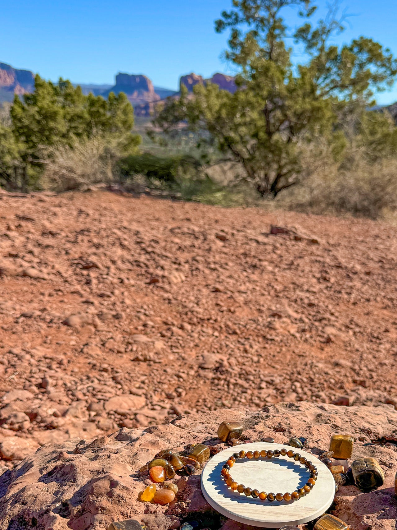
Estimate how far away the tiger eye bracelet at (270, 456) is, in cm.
34.5
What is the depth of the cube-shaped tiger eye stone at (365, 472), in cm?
35.6
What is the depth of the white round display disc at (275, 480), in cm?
34.3
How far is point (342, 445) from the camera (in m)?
0.393
